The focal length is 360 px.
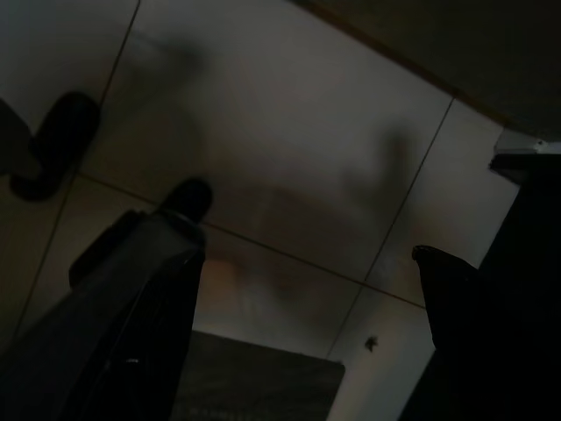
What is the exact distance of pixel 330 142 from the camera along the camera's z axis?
64.5 centimetres

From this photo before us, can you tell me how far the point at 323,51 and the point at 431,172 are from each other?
31.1cm

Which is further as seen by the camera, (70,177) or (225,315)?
(225,315)

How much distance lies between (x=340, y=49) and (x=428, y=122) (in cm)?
21.8

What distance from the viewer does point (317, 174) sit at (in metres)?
0.654

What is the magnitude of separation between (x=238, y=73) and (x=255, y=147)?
0.415 ft

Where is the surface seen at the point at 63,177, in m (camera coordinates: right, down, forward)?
(-0.360, -0.041, 0.584)

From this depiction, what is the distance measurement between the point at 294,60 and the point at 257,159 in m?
0.177

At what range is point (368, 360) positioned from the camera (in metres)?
0.759

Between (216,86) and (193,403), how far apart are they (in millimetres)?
608

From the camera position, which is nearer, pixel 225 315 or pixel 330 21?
pixel 330 21

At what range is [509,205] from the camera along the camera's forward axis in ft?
2.436

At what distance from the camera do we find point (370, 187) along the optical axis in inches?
26.61

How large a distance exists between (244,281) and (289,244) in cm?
11.3

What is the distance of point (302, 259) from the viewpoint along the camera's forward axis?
2.251ft

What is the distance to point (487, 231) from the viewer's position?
740 mm

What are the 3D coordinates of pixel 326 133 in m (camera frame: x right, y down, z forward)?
(0.083, -0.124, 0.640)

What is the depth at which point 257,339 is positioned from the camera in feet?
2.307

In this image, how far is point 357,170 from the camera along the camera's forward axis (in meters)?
0.664

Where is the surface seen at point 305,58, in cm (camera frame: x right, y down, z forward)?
(4.2, -24.5, 60.1)
